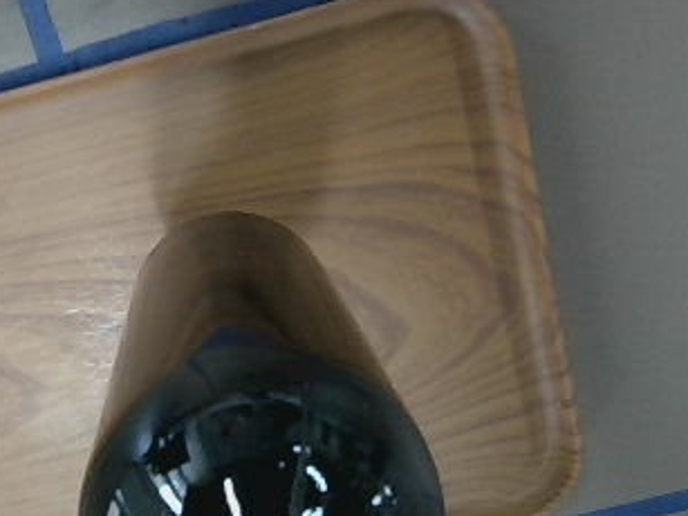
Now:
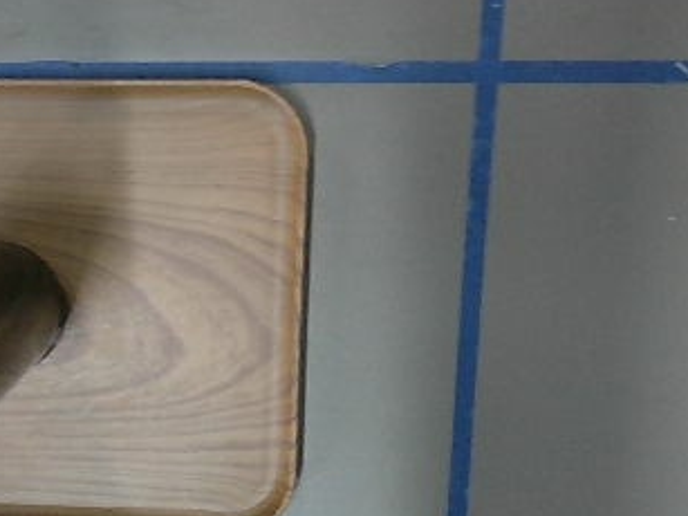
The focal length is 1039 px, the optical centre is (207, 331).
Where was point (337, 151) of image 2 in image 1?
[541, 35]
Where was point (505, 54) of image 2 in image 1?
out of view
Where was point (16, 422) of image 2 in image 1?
hidden
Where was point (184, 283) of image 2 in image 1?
[385, 249]
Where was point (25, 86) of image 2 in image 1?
[130, 63]
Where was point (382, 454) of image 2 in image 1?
[665, 383]
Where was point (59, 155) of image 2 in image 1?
[194, 138]
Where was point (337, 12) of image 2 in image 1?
out of view
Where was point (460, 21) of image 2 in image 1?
out of view
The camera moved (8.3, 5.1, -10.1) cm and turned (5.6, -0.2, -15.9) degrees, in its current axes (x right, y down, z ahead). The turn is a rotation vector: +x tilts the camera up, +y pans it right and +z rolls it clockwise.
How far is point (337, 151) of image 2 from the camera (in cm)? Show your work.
Match in image 1: (541, 35)
Lens distortion: small
Without the rotation = (541, 35) rotated by (-5.6, 0.2, 15.9) degrees = (592, 241)
Disparity in x = 592 - 337 = 255 px
Pixels from centre = 592 - 207 = 385 px
Depth = (focal length * move right - pixels from centre * move ahead) / disparity = (1039 * 8.3 - 385 * (-10.1)) / 255 = (8623.7 - (-3888.5)) / 255 = 12512.2 / 255 = 49.1 cm
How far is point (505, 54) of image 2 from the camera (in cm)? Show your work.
Match in image 1: out of view, so can't triangulate
Depth by eye ≈ 47.4 cm
